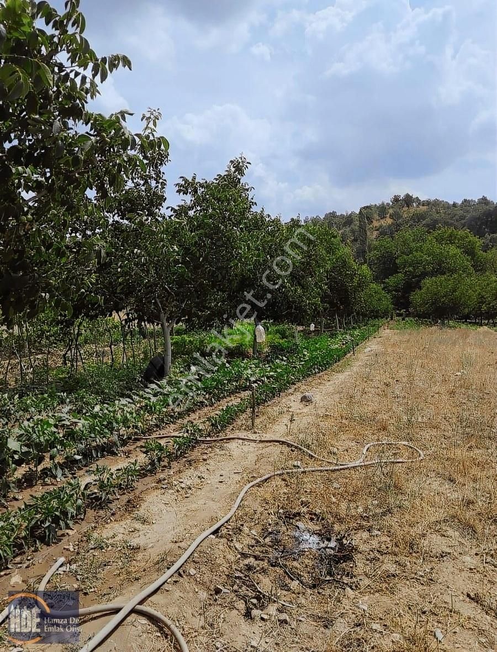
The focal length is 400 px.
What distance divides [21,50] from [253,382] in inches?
289

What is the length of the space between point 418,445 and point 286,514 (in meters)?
2.99

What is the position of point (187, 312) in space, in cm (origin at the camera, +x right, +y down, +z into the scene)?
(-160, -36, 1061)

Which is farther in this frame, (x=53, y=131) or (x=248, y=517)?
(x=248, y=517)

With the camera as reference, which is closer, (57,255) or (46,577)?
(46,577)

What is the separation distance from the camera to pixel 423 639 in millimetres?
2660

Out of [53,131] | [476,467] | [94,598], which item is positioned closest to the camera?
[53,131]

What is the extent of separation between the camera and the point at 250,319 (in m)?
12.6

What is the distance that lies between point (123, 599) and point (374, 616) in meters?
1.82

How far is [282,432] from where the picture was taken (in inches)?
274

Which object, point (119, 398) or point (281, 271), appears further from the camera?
point (281, 271)

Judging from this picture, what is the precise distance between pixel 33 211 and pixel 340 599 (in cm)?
408

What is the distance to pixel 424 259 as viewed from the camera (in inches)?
2025

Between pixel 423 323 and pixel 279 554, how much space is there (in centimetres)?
4043

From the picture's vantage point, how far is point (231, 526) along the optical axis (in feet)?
13.2

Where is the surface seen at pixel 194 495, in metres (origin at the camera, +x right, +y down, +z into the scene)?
(-0.63, 1.99, 4.75)

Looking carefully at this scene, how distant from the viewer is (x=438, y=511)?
4.26 metres

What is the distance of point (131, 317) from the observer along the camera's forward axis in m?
9.77

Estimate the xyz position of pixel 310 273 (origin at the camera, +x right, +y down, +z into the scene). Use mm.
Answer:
(2144, -1837, 14055)

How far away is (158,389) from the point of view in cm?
682

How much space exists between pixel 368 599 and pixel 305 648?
690 mm

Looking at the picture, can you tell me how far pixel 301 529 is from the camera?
3.99m

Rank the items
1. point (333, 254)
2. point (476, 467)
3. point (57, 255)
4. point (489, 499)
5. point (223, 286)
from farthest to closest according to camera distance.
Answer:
point (333, 254)
point (223, 286)
point (476, 467)
point (489, 499)
point (57, 255)
